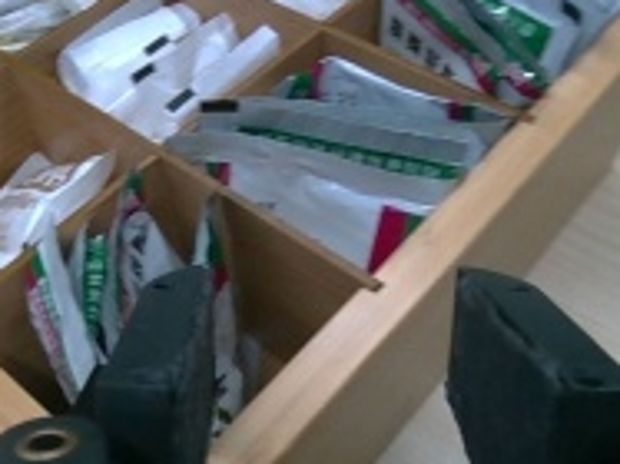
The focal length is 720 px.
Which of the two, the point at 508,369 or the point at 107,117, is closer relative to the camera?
the point at 508,369

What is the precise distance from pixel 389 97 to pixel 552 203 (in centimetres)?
6.2

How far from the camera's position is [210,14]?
255 millimetres

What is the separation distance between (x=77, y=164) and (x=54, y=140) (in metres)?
0.026

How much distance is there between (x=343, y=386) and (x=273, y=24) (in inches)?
5.28

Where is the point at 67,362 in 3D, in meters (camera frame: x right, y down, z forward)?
(-0.051, 0.028, 0.148)

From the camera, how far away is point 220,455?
0.136 m

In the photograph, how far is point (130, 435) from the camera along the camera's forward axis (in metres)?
0.071

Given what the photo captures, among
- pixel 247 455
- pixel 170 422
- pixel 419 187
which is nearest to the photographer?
pixel 170 422

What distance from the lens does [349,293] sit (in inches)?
6.62

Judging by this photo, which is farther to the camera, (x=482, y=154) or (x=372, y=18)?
(x=372, y=18)

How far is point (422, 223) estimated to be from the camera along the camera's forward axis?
0.174 m

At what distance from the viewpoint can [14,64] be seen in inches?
8.63

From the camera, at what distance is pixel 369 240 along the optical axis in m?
0.188

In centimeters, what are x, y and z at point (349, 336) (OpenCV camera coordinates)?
(0.8, 2.2, 15.4)

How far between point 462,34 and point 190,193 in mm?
90

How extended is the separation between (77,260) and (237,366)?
0.062m

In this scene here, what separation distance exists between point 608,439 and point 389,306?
0.088 meters

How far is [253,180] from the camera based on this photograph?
0.198 metres

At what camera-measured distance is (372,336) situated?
15.4cm

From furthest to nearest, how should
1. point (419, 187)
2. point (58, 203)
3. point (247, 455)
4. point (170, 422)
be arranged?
1. point (58, 203)
2. point (419, 187)
3. point (247, 455)
4. point (170, 422)

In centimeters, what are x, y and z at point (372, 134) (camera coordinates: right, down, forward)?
(1.6, -2.5, 18.9)

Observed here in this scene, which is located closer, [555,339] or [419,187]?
[555,339]
